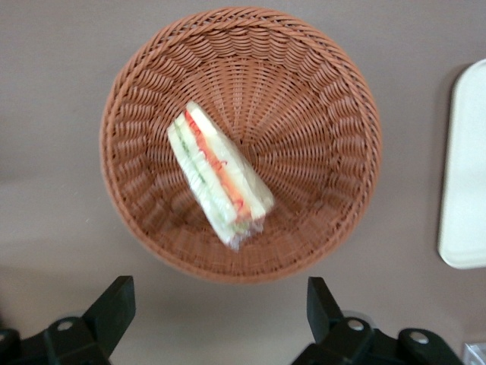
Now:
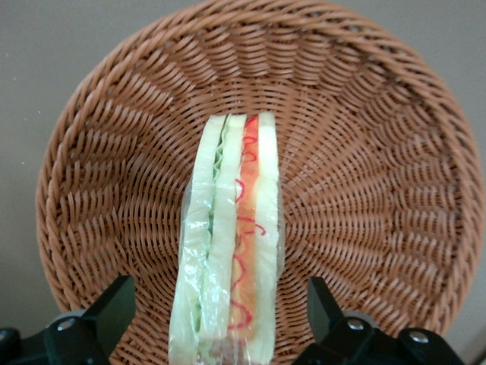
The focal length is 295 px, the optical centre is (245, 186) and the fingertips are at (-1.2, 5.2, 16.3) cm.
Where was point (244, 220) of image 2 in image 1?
[214, 164]
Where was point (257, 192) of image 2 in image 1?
[211, 147]
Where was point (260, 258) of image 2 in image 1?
[232, 175]
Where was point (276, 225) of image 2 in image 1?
[229, 154]
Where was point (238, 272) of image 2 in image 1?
[227, 189]
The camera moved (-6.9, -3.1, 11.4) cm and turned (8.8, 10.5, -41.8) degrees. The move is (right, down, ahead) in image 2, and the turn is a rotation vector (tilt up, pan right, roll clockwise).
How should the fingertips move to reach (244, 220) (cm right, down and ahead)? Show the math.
In image 1: (214, 164)
Lens distortion: small
Corrected for the turn = (214, 164) rotated by (-8.8, -10.5, 41.8) degrees = (170, 171)
Disparity in x = 170 - 244 = -74 px
Pixels from centre = 170 - 245 = -75 px
Depth = (focal length × move right - pixels from centre × move ahead) / disparity = (295 × (-6.9) - (-75) × 11.4) / (-74) = (-2035.5 - (-855)) / (-74) = -1180.5 / (-74) = 16.0 cm
Right of the camera = (x - centre x) × depth / focal length = (244 - 245) × 16.0 / 295 = -0.1 cm
Down from the camera = (y - centre y) × depth / focal length = (220 - 186) × 16.0 / 295 = 1.8 cm
From the fingertips = (right, down, depth) - fingertips = (-0.1, 1.8, 16.0) - (-1.2, 5.2, 16.3) = (1.1, -3.4, -0.3) cm
Between the fingers? no
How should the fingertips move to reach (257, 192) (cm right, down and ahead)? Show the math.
In image 1: (211, 147)
Lens distortion: small
Corrected for the turn = (211, 147) rotated by (-8.8, -10.5, 41.8) degrees = (180, 156)
Disparity in x = 180 - 257 = -77 px
Pixels from centre = 180 - 245 = -65 px
Depth = (focal length × move right - pixels from centre × move ahead) / disparity = (295 × (-6.9) - (-65) × 11.4) / (-77) = (-2035.5 - (-741)) / (-77) = -1294.5 / (-77) = 16.8 cm
Right of the camera = (x - centre x) × depth / focal length = (257 - 245) × 16.8 / 295 = 0.7 cm
Down from the camera = (y - centre y) × depth / focal length = (192 - 186) × 16.8 / 295 = 0.3 cm
From the fingertips = (right, down, depth) - fingertips = (0.7, 0.3, 16.8) - (-1.2, 5.2, 16.3) = (1.9, -4.9, 0.5) cm
Between the fingers? no
